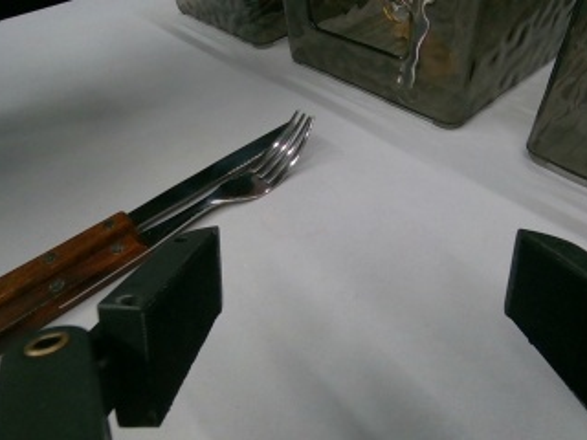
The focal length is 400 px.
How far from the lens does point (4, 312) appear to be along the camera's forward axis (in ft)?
0.54

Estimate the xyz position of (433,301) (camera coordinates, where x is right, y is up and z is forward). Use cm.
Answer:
(5.4, -3.1, 14.9)

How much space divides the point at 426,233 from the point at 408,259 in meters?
0.02

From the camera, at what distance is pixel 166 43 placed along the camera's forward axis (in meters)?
0.36

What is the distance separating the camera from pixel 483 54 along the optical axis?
0.19 metres

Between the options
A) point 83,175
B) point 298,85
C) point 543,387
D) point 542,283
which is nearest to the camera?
point 542,283

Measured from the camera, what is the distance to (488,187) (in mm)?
184

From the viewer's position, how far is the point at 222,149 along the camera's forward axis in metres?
0.24

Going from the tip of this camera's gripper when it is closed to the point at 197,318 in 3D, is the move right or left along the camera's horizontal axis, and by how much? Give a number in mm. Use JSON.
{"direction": "left", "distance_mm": 37}

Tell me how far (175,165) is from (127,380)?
7.10 inches

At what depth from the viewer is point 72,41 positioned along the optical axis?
1.305ft

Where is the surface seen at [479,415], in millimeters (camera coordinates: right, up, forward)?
(58, -61, 119)

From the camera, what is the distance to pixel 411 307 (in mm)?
149

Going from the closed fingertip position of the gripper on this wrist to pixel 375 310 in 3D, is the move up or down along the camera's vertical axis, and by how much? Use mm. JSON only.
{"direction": "down", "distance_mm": 28}

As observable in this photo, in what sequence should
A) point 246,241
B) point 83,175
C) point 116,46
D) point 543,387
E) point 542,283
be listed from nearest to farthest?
point 542,283
point 543,387
point 246,241
point 83,175
point 116,46

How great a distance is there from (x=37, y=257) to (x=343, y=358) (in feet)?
0.46

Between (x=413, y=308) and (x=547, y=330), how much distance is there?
2.78 inches

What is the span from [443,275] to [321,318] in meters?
0.05

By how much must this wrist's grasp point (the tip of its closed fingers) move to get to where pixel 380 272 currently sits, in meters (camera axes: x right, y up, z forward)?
(0.018, -0.015, 0.050)

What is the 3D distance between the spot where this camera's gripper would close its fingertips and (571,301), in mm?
54

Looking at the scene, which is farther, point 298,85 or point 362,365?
point 298,85

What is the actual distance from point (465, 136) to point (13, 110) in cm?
32.0

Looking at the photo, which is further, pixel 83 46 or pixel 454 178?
pixel 83 46

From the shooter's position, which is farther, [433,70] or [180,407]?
[433,70]

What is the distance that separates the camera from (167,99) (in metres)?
0.29

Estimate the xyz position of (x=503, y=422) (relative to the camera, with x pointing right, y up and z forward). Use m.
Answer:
(0.065, -0.062, 0.117)

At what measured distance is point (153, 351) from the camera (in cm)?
6.6
